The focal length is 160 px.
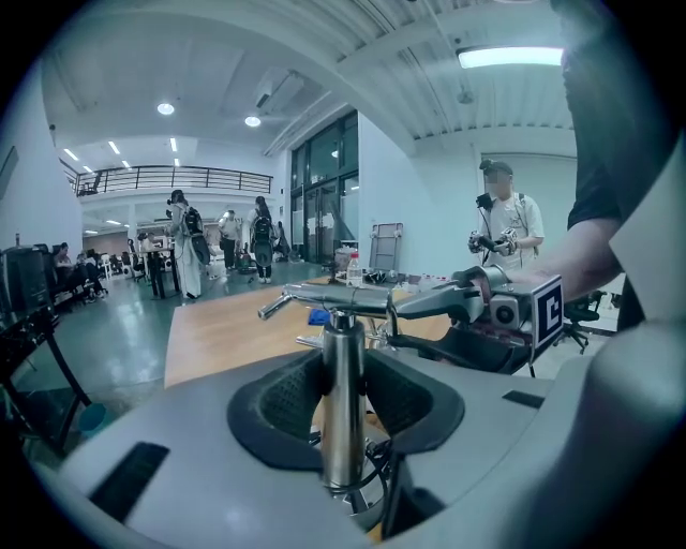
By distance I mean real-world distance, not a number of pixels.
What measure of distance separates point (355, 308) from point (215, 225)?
19.474 feet

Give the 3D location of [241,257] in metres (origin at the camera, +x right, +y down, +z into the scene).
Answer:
(-2.446, -0.359, 3.543)

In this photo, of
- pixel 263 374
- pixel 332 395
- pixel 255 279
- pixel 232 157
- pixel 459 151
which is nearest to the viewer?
pixel 263 374

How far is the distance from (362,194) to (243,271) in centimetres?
312.8

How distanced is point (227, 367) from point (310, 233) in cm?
486.0

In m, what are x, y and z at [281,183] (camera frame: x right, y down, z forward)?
(-2.138, -3.095, 5.030)

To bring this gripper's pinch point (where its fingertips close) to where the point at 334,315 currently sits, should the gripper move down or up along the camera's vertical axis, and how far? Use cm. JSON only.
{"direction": "up", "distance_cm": 2.8}

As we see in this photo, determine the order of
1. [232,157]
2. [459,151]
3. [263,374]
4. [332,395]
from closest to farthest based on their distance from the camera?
[263,374] < [332,395] < [459,151] < [232,157]

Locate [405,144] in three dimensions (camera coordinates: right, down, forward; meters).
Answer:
(1.002, -2.055, 2.092)

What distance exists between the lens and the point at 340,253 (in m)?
3.486

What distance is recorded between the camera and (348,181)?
12.015ft

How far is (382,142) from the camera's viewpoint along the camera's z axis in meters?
2.640

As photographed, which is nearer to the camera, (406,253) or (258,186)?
(406,253)

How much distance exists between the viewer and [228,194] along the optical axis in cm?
435.6

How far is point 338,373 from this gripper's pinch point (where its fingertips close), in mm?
23

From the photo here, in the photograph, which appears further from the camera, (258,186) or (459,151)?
(258,186)

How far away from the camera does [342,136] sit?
350.1 cm

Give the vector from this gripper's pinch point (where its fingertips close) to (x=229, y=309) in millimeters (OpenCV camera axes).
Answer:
(-491, 104, 493)

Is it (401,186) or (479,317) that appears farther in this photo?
(401,186)

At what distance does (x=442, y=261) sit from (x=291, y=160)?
5.609 meters

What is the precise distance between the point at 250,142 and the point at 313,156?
2388 millimetres

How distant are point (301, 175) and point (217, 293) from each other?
437.9 centimetres

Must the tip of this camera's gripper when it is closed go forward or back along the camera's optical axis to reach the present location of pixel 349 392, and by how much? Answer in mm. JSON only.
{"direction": "back", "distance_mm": 19}

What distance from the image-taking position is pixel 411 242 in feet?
8.886

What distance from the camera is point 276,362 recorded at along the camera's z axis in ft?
0.266

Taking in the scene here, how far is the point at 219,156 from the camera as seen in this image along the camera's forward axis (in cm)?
370.1

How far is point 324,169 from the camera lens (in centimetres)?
410.1
